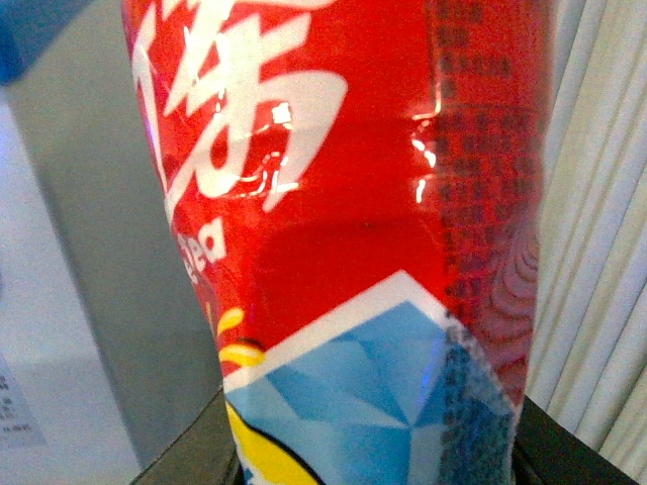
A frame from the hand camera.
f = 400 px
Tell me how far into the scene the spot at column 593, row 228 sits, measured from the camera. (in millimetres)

Roughly 435 millimetres.

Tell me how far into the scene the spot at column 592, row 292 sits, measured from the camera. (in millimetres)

Roughly 445 millimetres.

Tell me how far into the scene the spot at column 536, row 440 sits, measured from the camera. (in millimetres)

Roughly 65 millimetres.

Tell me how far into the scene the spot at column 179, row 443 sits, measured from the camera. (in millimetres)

Roughly 64 millimetres.

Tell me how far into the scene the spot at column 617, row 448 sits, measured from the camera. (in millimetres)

Roughly 443 millimetres.

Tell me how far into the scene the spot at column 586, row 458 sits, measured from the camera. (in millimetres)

Roughly 62 millimetres.

